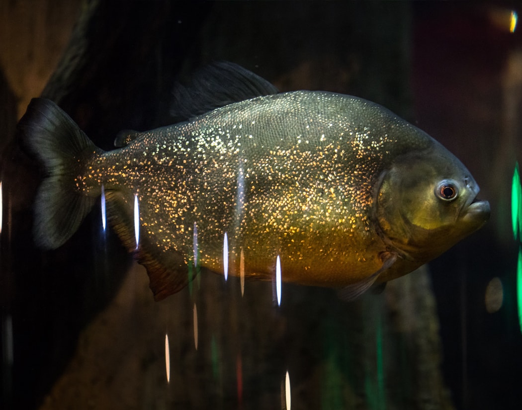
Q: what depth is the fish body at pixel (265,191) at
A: 308 millimeters.
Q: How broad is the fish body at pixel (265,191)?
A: 98 millimeters.
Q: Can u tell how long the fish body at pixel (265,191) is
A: 235 millimeters.
